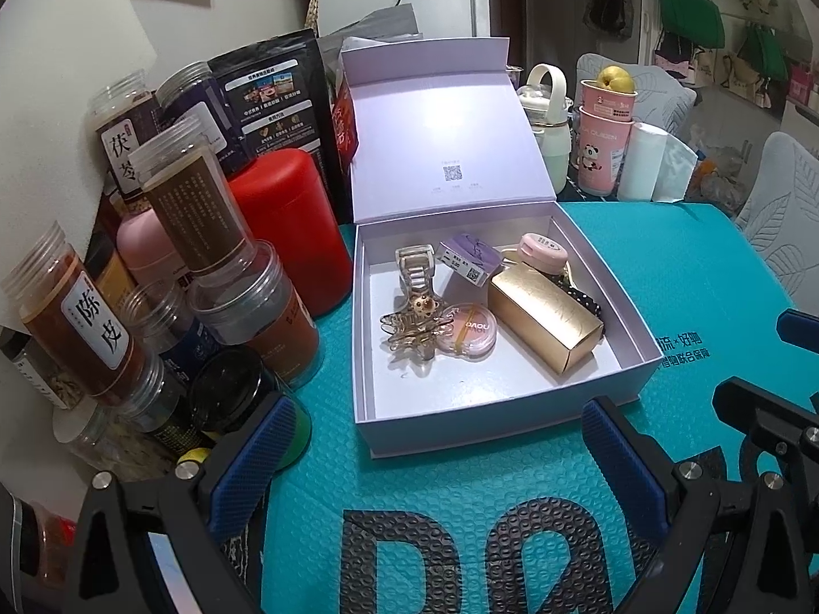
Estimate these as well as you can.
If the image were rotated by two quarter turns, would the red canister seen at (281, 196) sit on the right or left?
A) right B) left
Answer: A)
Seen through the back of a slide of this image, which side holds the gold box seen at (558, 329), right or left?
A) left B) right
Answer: A)
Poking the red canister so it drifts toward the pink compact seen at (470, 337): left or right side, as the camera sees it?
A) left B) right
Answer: A)
